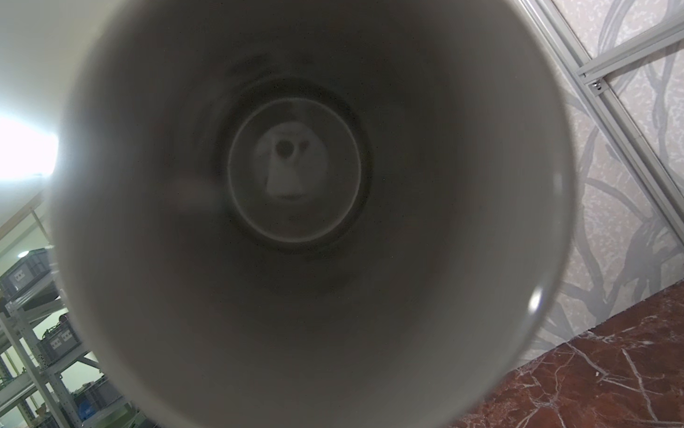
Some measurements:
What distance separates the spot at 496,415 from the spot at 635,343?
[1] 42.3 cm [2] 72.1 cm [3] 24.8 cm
3
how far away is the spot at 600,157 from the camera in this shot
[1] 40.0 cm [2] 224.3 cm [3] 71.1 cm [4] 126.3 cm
3
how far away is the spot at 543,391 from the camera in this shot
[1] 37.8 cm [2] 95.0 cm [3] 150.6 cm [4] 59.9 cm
4
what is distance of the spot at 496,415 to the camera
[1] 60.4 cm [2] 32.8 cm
1
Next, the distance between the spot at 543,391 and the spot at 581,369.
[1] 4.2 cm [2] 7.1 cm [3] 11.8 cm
2
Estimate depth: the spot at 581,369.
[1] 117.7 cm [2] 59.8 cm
2
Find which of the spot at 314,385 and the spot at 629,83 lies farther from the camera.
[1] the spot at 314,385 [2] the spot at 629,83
2
